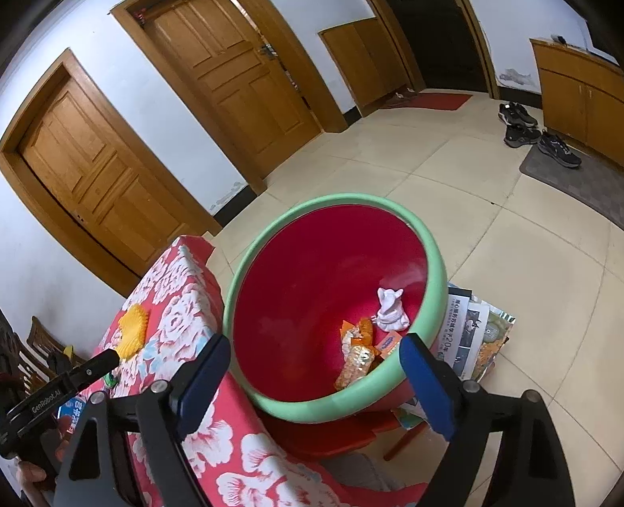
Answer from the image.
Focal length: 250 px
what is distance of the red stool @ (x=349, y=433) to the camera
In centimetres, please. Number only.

23

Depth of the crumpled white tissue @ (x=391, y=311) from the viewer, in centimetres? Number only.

38

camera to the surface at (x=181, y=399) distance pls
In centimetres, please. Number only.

6

